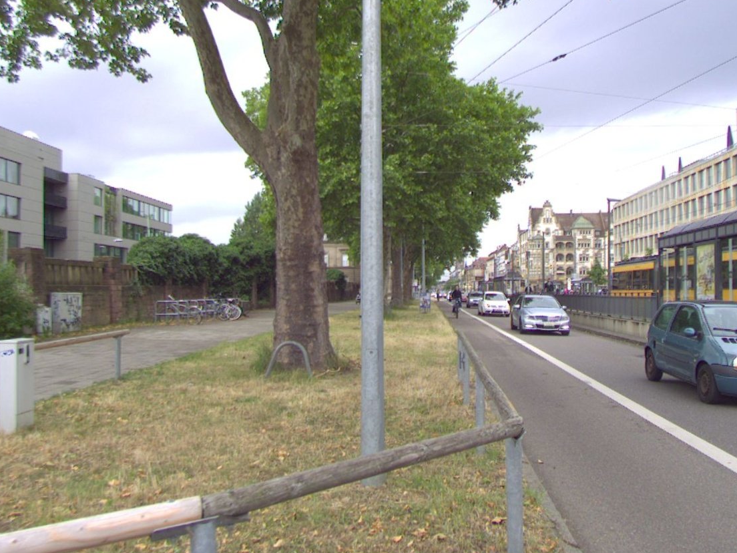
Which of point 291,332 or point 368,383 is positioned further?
point 291,332

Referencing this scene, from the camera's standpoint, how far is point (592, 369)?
41.9 ft

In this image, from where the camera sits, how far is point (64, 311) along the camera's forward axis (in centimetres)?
1925

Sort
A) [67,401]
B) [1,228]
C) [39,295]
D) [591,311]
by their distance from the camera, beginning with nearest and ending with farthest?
[67,401] → [39,295] → [591,311] → [1,228]

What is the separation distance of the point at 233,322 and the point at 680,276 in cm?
1660

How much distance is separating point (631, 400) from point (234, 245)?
3436cm

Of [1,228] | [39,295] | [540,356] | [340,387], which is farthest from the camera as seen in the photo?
[1,228]

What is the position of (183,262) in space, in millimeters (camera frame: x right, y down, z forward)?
(-8262, -613, 29723)

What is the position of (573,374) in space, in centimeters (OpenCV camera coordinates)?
(375, 172, 1213)

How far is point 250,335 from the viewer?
64.1 feet

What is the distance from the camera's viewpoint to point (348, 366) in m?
11.3

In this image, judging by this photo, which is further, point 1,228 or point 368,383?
point 1,228

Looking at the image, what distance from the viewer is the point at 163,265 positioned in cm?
2732

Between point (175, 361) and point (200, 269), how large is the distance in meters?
19.2

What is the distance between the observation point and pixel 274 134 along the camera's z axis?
34.7 feet

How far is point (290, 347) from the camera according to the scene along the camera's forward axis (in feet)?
35.3

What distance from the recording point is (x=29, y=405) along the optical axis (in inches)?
325

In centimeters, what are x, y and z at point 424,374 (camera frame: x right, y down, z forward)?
(93, 155, 1087)

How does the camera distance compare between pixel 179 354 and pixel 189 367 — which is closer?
pixel 189 367

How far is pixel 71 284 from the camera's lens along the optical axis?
20.7 metres

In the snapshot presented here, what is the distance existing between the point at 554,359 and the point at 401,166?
16.4 meters

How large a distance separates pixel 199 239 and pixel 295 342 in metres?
23.8

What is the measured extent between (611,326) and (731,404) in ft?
56.0
